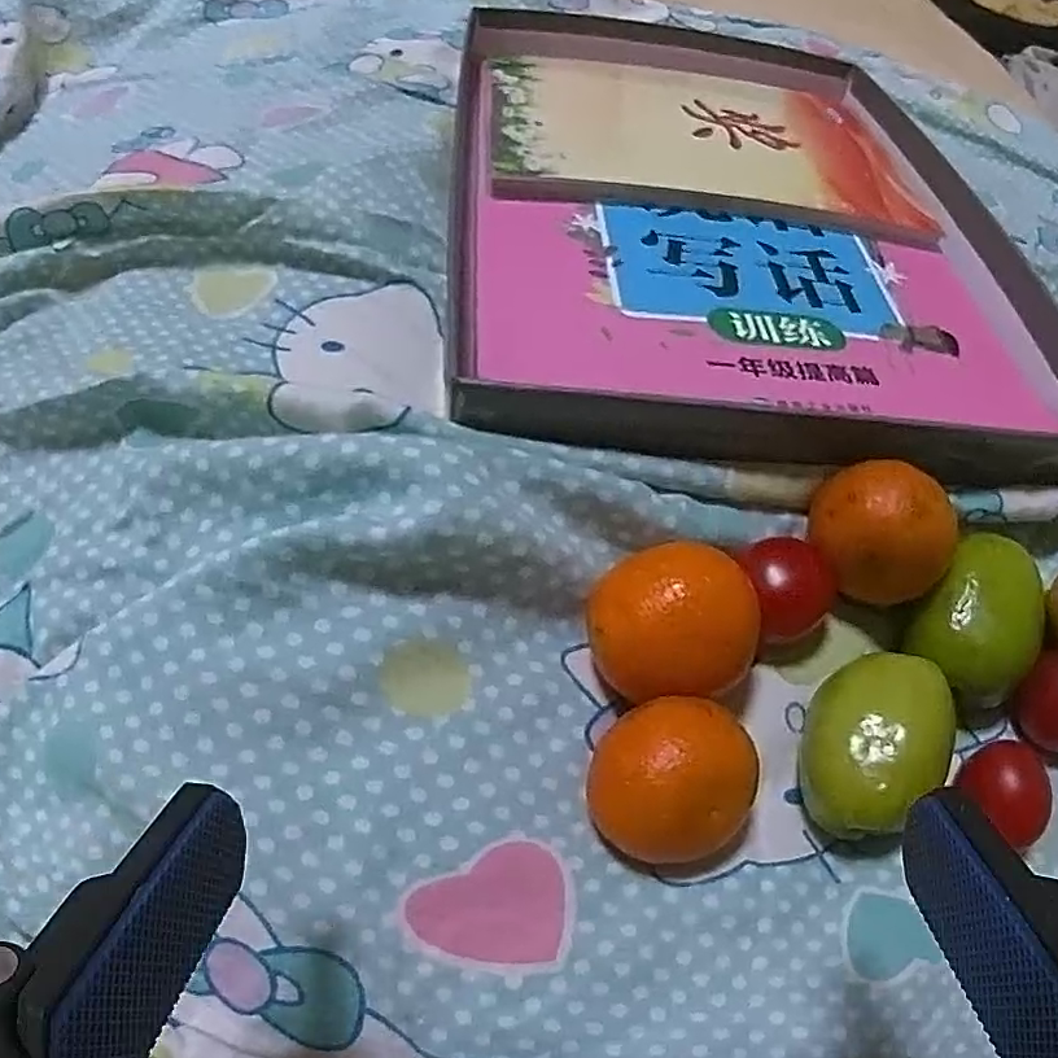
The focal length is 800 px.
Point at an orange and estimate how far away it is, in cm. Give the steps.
Position in the image: (673, 774)
Opposite edges: (586, 781), (757, 781)
Apparent span = 757 - 586 = 171 px
Actual span ≈ 3.7 cm
Distance from the camera = focal length * actual span / apparent span = 800 * 3.7 / 171 = 17.3 cm
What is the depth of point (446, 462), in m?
0.18
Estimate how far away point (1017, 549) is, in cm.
21.5
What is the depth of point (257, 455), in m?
0.18
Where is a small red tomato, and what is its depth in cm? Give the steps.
Position in the image: (795, 581)
Opposite edges: (777, 535), (807, 636)
Apparent span = sqrt((807 - 777)^2 + (636 - 535)^2) = 105 px
Actual span ≈ 2.7 cm
Distance from the camera = focal length * actual span / apparent span = 800 * 2.7 / 105 = 20.6 cm
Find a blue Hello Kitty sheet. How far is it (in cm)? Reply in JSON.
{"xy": [61, 481], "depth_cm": 18.8}
